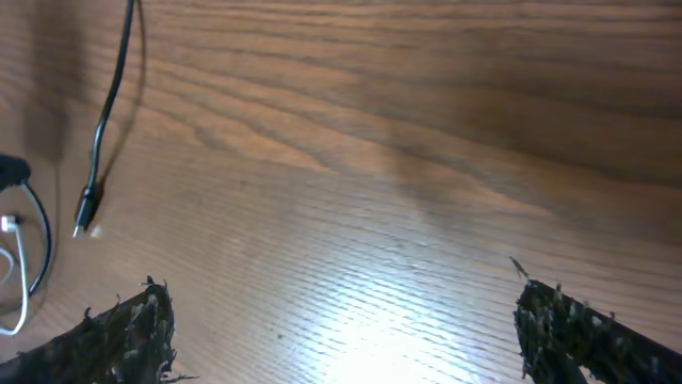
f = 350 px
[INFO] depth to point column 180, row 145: 23cm
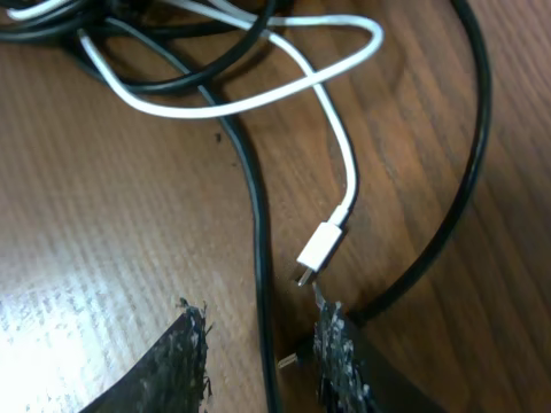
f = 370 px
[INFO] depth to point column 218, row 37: 15cm
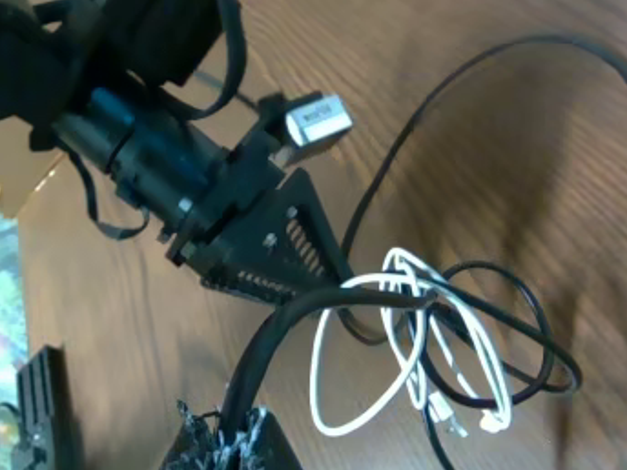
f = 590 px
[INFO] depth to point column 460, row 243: 43cm
